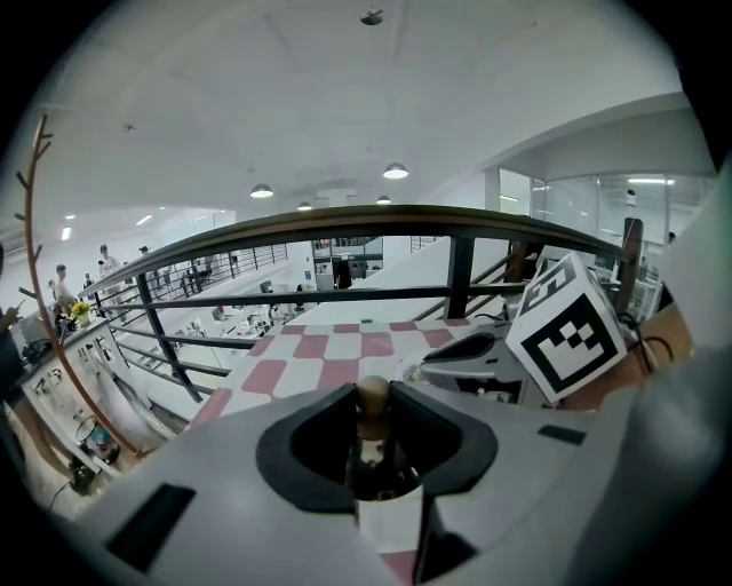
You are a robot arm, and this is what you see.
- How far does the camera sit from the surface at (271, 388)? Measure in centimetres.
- 23.0 centimetres
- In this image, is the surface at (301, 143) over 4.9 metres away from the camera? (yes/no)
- no
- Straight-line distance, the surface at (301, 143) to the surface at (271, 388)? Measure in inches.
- 184.9 inches
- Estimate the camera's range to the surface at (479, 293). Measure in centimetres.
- 48.7 centimetres
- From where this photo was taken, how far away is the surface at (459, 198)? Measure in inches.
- 126.5 inches
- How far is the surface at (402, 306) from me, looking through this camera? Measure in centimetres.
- 207.6 centimetres
